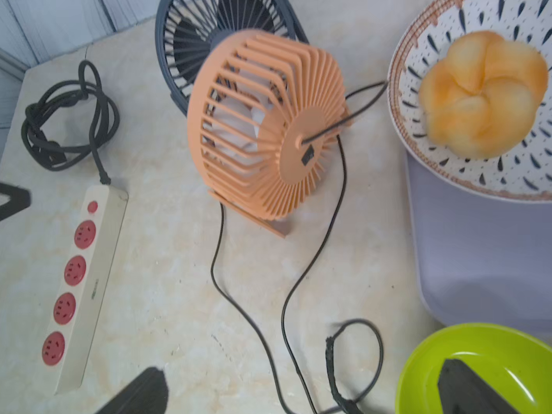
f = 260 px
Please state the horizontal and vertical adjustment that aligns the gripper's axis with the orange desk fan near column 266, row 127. Shift 0.6 in left and 2.5 in up.
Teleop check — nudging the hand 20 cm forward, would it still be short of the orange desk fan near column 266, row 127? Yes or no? No.
